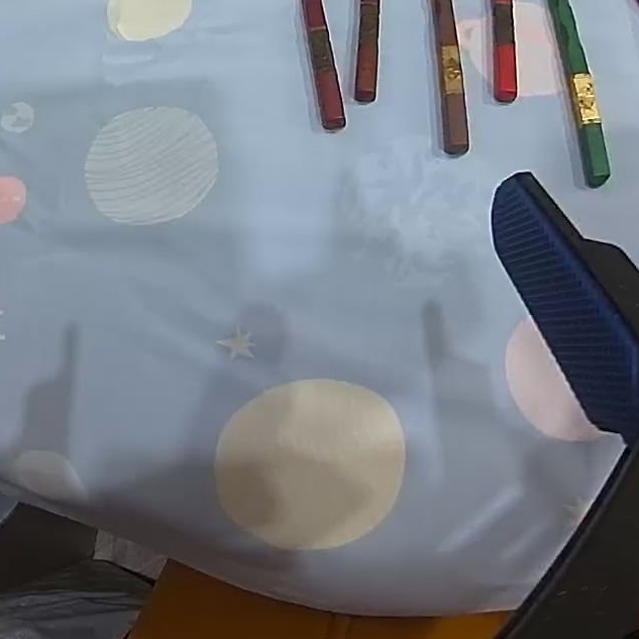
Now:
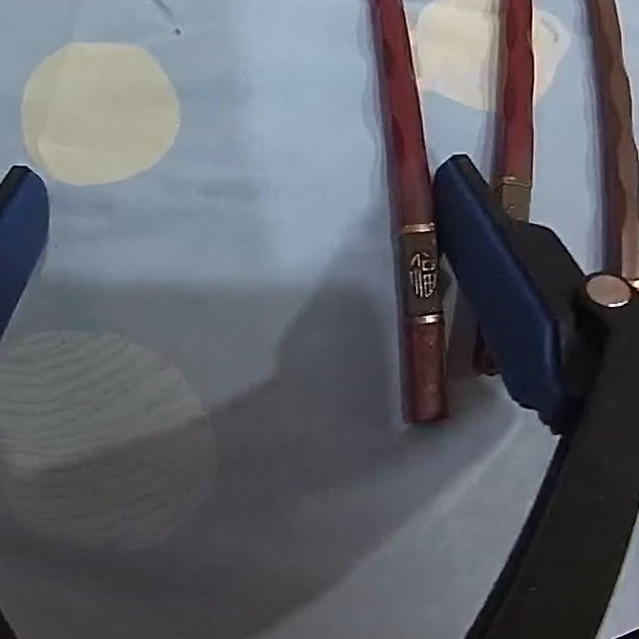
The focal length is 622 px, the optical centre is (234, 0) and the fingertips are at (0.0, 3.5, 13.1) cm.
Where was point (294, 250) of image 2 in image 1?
[255, 53]
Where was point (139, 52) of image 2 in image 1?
out of view
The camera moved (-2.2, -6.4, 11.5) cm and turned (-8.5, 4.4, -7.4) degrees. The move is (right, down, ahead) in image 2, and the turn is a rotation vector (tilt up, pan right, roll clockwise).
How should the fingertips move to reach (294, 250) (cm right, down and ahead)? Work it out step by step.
Same point in image 1: (255, 53)
Lens distortion: noticeable, but triangulation still works here
Corrected for the turn = (255, 53) rotated by (8.5, -4.4, 7.4) degrees = (206, -40)
Disparity in y = -40 − 250 = -290 px
Pixels from centre = -40 − 0 = -40 px
Depth = (focal length × move down − pixels from centre × move ahead) / disparity = (622 × (-6.4) − (-40) × 11.5) / (-290) = (-3980.8 − (-460)) / (-290) = -3520.8 / (-290) = 12.1 cm
Right of the camera ≈ 1.2 cm
Down from the camera ≈ 5.2 cm
Offset = (right, down, depth) − fingertips = (1.2, 5.2, 12.1) − (0.0, 3.5, 13.1) = (1.2, 1.7, -1.0) cm
Is that point where the fingertips would close? maybe
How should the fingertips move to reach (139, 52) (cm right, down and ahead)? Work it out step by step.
Same point in image 1: out of view, so can't triangulate
Estimated depth ≈ 13.8 cm
Right of the camera = (x − centre x) × depth / focal length = (139 − 234) × 13.8 / 622 = -2.1 cm
Down from the camera = (y − centre y) × depth / focal length = (52 − 0) × 13.8 / 622 = 1.2 cm
Offset = (right, down, depth) − fingertips = (-2.1, 1.2, 13.8) − (0.0, 3.5, 13.1) = (-2.1, -2.3, 0.7) cm
Is that point where the fingertips would close? no
